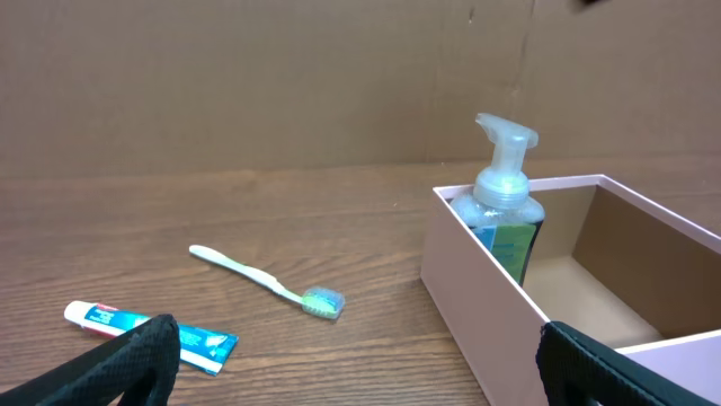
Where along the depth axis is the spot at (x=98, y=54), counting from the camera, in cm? 48.5 centimetres
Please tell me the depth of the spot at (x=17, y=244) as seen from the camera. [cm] 40.9 centimetres
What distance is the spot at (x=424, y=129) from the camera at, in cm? 62.0 centimetres
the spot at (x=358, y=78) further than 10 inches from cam yes
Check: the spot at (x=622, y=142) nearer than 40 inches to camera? yes
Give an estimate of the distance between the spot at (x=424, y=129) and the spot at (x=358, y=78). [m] 0.142 metres
